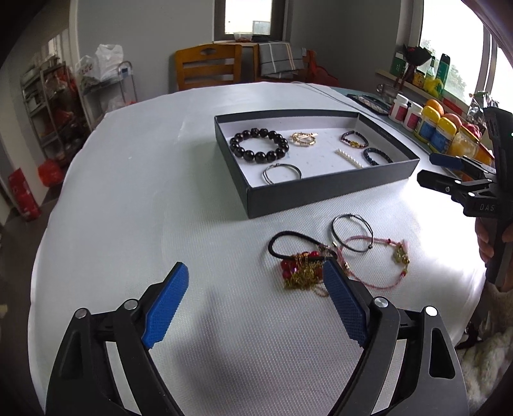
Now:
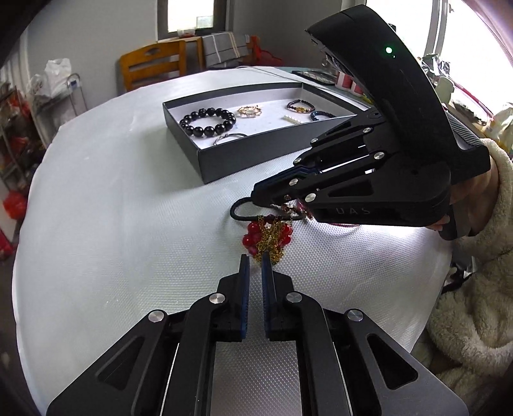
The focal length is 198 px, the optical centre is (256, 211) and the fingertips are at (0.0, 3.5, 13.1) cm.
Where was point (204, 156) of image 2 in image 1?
[254, 193]
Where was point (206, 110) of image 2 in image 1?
[259, 131]
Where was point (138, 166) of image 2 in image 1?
[183, 180]
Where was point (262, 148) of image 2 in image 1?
[313, 190]
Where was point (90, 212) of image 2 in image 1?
[127, 220]
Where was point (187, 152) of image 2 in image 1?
[234, 178]
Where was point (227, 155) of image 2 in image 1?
[277, 194]
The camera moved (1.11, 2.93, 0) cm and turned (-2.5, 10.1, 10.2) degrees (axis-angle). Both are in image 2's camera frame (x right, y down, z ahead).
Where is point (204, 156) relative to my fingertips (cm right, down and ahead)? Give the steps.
Same point in image 1: (254, 193)
Lens distortion: too large to triangulate
Depth: about 16.3 cm
Right of the camera: about -4.5 cm
Down from the camera: about -4.8 cm
Offset = (right, down, depth) - fingertips = (-4.5, -4.8, 16.3) - (0.0, 3.5, 13.1) = (-4.5, -8.3, 3.2) cm
Is that point where the fingertips would close? no
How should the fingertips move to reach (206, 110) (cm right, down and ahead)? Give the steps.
Same point in image 1: (259, 131)
Lens distortion: too large to triangulate
Depth: about 27.9 cm
Right of the camera: about -8.0 cm
Down from the camera: about -16.1 cm
Offset = (right, down, depth) - fingertips = (-8.0, -16.1, 27.9) - (0.0, 3.5, 13.1) = (-8.0, -19.6, 14.8) cm
Is that point where the fingertips would close? no
